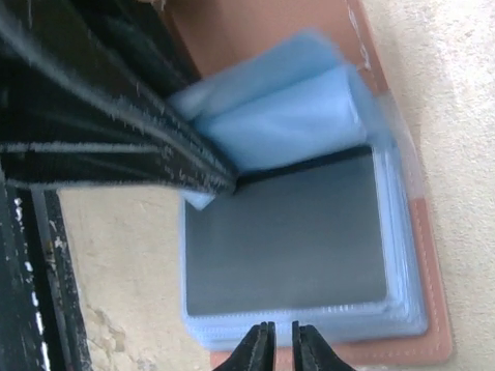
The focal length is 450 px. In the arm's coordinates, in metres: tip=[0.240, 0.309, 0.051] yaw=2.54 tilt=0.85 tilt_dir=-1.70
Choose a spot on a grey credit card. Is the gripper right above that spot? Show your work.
Grey credit card: pixel (283, 245)
Spot straight below the gripper: (306, 305)
Error right in the image ~ -0.011 m
Error up in the image ~ 0.021 m
Image right, in the arm's axes = (cos(yaw), sin(yaw)) = (cos(2.54), sin(2.54)) = (-0.824, 0.566)
Image up, in the arm's axes = (-sin(yaw), cos(yaw)) = (-0.566, -0.824)
Move = error right * image right + error up * image up = -0.011 * (-0.824, 0.566) + 0.021 * (-0.566, -0.824) = (-0.003, -0.024) m
Target = tip + move = (0.240, 0.309) + (-0.003, -0.024) = (0.237, 0.285) m
Distance to move = sqrt((-0.003)**2 + (-0.024)**2) = 0.024 m
Lined up (within 0.02 m)? 0.024 >= 0.02, so no
